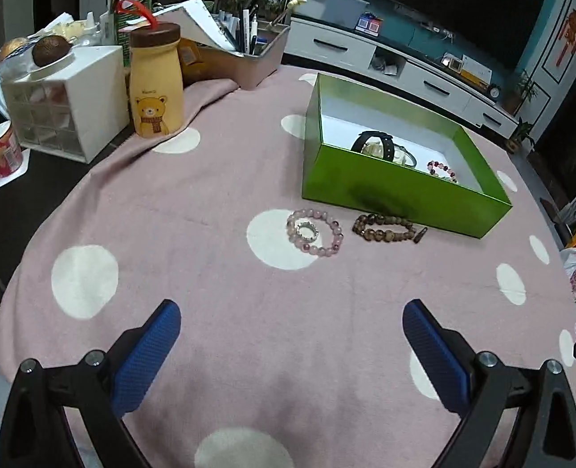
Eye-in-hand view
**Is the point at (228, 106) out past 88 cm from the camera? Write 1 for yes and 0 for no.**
0

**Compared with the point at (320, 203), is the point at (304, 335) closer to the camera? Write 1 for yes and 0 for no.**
1

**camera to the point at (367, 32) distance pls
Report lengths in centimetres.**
approx. 146.1 cm

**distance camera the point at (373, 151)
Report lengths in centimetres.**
approx. 34.8 cm

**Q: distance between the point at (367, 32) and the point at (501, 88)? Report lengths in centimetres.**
approx. 136.2 cm

